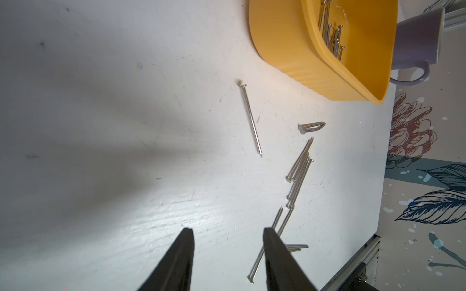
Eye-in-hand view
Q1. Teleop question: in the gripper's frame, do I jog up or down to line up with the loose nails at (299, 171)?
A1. Go down.

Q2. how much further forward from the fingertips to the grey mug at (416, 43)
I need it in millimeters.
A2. Approx. 254 millimeters.

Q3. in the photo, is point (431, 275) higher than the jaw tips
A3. No.

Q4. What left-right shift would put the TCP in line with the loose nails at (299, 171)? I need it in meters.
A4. My estimate is 0.098 meters right.

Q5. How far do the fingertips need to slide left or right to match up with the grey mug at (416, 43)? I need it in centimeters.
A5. 31.5 centimeters right, roughly.

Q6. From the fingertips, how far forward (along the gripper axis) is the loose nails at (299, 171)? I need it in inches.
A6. Estimated 5.0 inches.

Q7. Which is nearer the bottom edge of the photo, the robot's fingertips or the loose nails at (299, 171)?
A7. The robot's fingertips are nearer the bottom of the photo than the loose nails at (299, 171).

